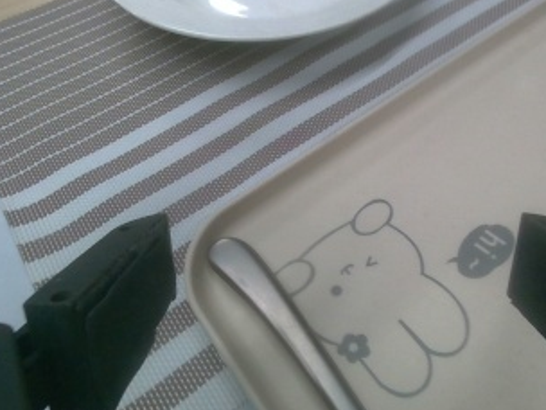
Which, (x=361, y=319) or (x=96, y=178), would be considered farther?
(x=96, y=178)

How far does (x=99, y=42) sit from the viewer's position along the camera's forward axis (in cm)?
26.2

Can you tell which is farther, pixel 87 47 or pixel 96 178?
pixel 87 47

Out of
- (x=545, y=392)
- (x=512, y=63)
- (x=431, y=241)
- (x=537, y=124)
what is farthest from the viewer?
(x=512, y=63)

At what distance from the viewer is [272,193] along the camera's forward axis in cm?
18.3

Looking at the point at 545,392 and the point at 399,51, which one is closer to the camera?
the point at 545,392

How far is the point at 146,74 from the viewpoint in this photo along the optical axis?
24.2 cm

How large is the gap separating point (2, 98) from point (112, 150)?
0.087 metres

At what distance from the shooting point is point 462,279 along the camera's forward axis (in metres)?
0.161

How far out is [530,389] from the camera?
13.9cm

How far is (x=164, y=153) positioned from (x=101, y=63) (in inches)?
3.46

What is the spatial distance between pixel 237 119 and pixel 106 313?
16.4cm

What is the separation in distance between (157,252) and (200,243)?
0.276ft

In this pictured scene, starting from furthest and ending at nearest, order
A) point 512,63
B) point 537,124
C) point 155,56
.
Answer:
point 155,56 > point 512,63 > point 537,124

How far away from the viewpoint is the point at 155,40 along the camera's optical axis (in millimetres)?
258

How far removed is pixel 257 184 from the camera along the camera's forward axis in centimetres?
17.9

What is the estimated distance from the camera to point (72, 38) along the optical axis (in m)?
0.266

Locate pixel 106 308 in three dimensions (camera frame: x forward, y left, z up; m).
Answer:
(0.068, 0.028, -0.017)

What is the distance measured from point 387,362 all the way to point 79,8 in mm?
299

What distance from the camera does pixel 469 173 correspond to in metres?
0.186

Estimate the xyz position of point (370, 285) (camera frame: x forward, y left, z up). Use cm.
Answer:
(16.4, -4.2, -3.4)

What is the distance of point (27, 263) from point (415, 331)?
0.174 metres

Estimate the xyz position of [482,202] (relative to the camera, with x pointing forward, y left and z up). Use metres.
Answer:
(0.178, -0.100, 0.001)
